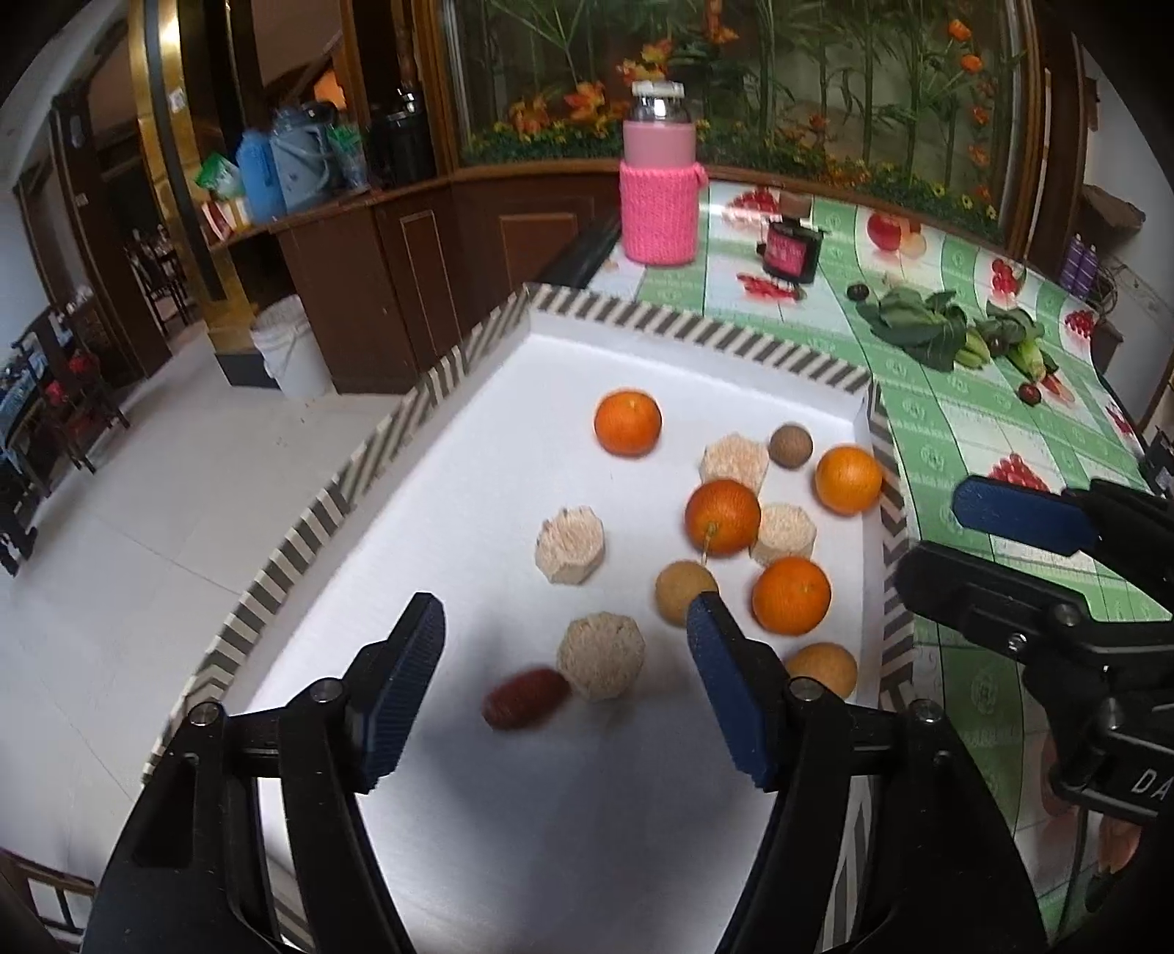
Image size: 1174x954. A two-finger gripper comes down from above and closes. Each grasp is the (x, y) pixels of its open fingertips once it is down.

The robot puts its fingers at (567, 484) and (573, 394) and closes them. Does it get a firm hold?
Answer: No

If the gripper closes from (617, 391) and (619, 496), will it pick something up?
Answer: Yes

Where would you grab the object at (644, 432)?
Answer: [[572, 432], [680, 444]]

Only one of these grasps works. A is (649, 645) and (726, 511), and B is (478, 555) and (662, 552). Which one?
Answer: B

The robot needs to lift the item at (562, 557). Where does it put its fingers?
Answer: [[509, 555], [630, 551]]

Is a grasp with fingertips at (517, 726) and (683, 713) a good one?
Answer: No

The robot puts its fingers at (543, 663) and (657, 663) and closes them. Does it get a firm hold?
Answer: Yes

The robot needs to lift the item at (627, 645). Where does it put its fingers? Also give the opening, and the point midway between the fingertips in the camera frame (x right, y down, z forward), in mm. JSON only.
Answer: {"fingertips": [[530, 652], [671, 672]], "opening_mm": 49, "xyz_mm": [12, 63, 147]}

